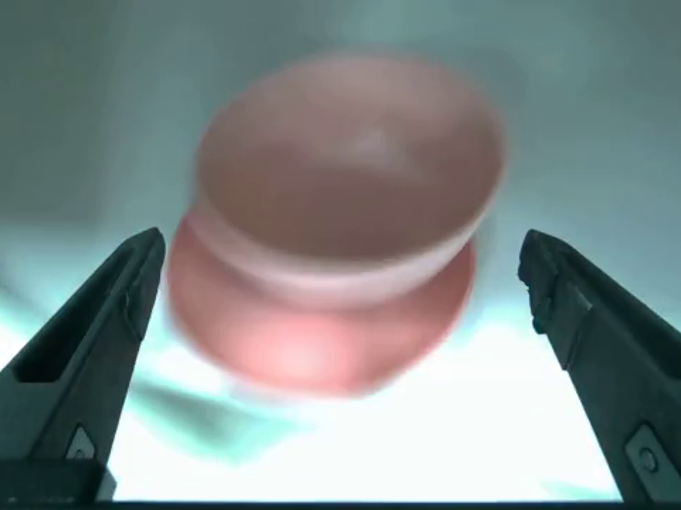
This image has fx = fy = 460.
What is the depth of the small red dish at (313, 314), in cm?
23.2
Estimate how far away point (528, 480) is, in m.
0.188
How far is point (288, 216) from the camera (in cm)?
23.4
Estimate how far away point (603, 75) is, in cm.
27.5
